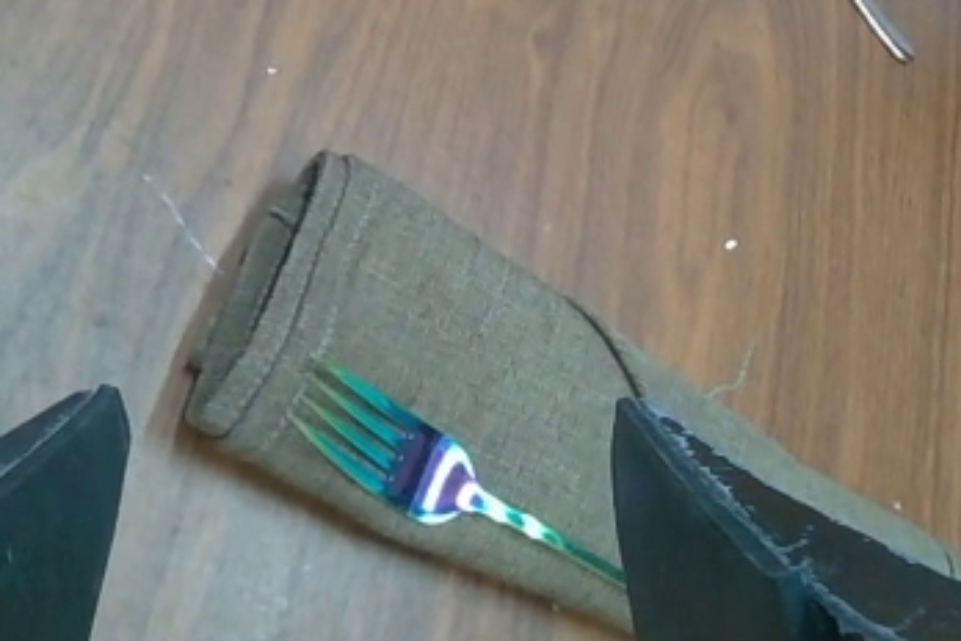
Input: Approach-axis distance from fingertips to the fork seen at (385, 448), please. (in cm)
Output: 6.3 centimetres
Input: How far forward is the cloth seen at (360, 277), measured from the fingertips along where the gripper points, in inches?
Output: 4.0 inches
